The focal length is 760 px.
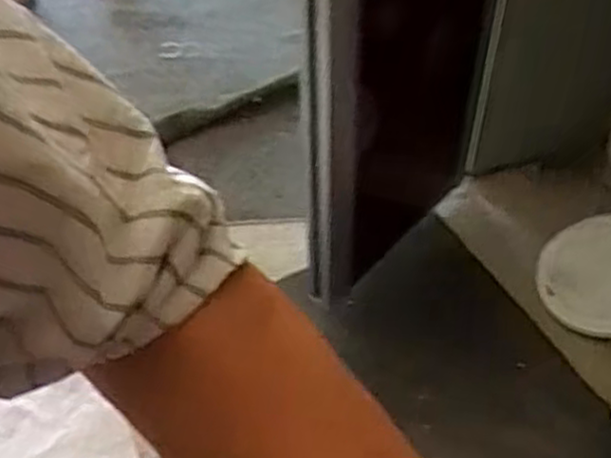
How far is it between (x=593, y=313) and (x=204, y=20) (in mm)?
1596

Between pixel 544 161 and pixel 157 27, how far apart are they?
1.15 metres

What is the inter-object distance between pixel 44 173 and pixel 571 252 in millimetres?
1514

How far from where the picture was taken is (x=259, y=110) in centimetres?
196.9

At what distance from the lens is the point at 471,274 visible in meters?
1.57

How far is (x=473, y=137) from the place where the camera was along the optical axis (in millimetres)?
2020

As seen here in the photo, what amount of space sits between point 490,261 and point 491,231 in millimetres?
64

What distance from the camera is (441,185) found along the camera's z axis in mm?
2192

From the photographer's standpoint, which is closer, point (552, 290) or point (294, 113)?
point (552, 290)

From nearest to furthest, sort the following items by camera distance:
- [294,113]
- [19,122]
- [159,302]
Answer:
[19,122]
[159,302]
[294,113]

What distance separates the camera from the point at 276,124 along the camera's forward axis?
72.78 inches

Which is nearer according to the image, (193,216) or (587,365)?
(193,216)

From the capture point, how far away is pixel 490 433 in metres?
1.42

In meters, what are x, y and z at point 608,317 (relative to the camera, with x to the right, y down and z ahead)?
(0.625, 0.182, 1.558)

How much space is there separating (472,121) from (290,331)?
5.813ft

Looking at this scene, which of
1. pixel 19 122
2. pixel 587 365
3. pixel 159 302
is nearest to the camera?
pixel 19 122

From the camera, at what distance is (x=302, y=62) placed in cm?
217.6

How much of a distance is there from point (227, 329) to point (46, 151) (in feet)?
0.30

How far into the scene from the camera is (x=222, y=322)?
0.27 m

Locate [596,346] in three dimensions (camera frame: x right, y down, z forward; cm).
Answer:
(59.6, 24.1, 154.8)

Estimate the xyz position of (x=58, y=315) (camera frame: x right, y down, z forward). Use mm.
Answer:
(-77, 27, 237)

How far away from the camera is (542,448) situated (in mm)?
1398

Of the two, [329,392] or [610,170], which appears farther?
[610,170]
